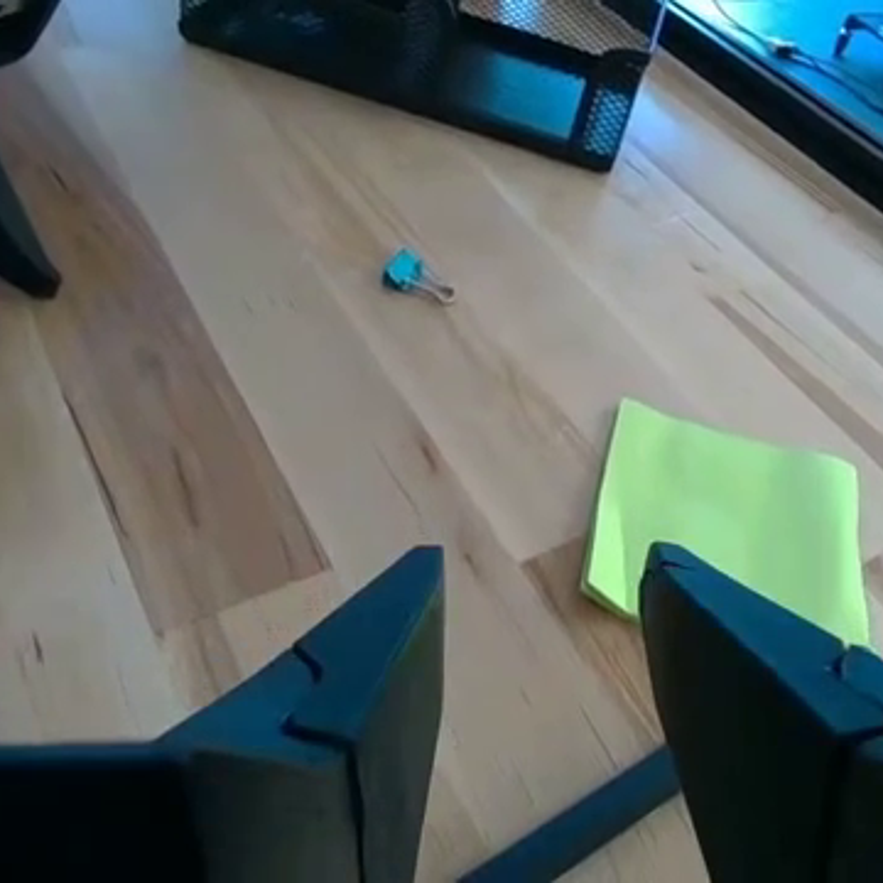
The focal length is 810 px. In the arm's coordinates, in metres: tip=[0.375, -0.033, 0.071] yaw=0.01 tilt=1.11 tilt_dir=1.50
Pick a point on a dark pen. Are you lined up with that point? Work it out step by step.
Dark pen: pixel (555, 822)
Spot straight below the gripper: (464, 794)
Offset right in the image ≈ 0.019 m
Offset up in the image ≈ -0.005 m
Image right, in the arm's axes = (cos(yaw), sin(yaw)) = (cos(0.01), sin(0.01)) = (1.000, 0.010)
Image up, in the arm's axes = (-sin(yaw), cos(yaw)) = (-0.010, 1.000)
Move = offset right · image right + offset up · image up = 0.019 · (1.000, 0.010) + (-0.005) · (-0.010, 1.000) = (0.019, -0.005) m
Goal = tip + move = (0.375, -0.033) + (0.019, -0.005) = (0.394, -0.038) m
Length of the move = √(0.019² + (-0.005)²) = 0.01965 m
Lined up (within 0.02 m)? 0.01965 < 0.02, so yes
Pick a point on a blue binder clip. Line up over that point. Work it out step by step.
Blue binder clip: pixel (405, 273)
Spot straight below the gripper: (464, 794)
Offset right in the image ≈ -0.024 m
Offset up in the image ≈ 0.167 m
Image right, in the arm's axes = (cos(yaw), sin(yaw)) = (cos(0.01), sin(0.01)) = (1.000, 0.010)
Image up, in the arm's axes = (-sin(yaw), cos(yaw)) = (-0.010, 1.000)
Move = offset right · image right + offset up · image up = -0.024 · (1.000, 0.010) + 0.167 · (-0.010, 1.000) = (-0.026, 0.167) m
Goal = tip + move = (0.375, -0.033) + (-0.026, 0.167) = (0.349, 0.134) m
Length of the move = √((-0.026)² + 0.167²) = 0.169 m
Lined up already (within 0.02 m)? 0.169 ≥ 0.02, so no
